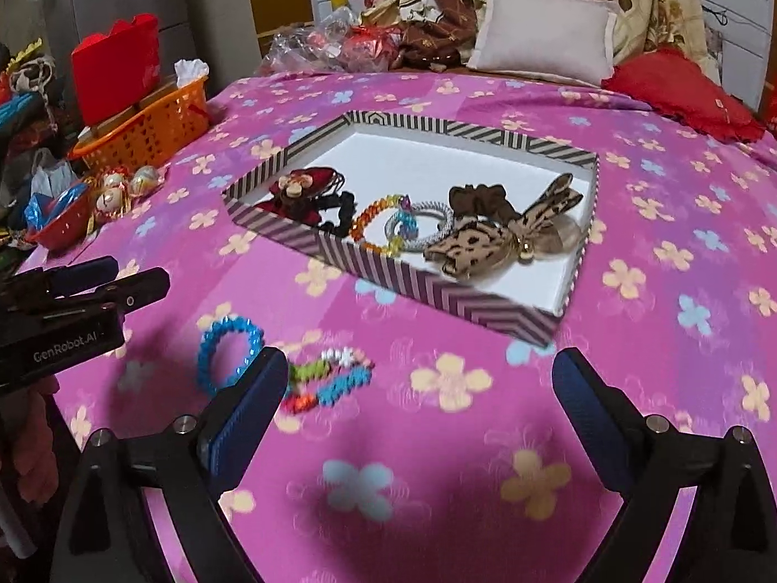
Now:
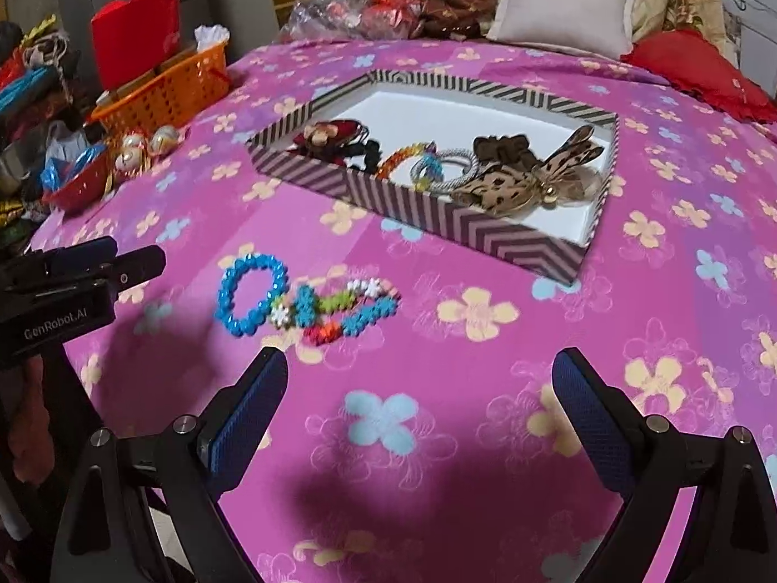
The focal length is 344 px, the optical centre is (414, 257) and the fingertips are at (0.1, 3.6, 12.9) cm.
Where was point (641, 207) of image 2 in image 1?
[622, 254]
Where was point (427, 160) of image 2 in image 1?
[401, 216]
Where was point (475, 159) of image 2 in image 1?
[450, 213]
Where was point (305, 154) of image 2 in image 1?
[278, 210]
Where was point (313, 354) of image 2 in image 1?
[290, 423]
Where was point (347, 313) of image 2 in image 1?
[322, 382]
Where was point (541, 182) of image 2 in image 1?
[517, 238]
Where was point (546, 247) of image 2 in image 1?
[520, 315]
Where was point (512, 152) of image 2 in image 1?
[488, 203]
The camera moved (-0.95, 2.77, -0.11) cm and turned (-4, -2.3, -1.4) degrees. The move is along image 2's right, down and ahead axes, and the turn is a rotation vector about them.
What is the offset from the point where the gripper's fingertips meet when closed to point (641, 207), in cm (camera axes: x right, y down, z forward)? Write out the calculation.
In image 1: (622, 254)
Lens distortion: too large to triangulate
Depth: about 25.3 cm
Right of the camera: about 20.1 cm
Down from the camera: about -4.4 cm
From the fingertips = (right, down, depth) - fingertips = (20.1, -4.4, 25.3) - (0.1, 3.6, 12.9) = (20.0, -8.0, 12.4) cm
Between the fingers? no
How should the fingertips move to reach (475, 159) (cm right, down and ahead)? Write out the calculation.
In image 1: (450, 213)
Lens distortion: too large to triangulate
Depth: about 27.5 cm
Right of the camera: about 5.1 cm
Down from the camera: about -8.1 cm
From the fingertips = (right, down, depth) - fingertips = (5.1, -8.1, 27.5) - (0.1, 3.6, 12.9) = (5.0, -11.7, 14.6) cm
Between the fingers? no
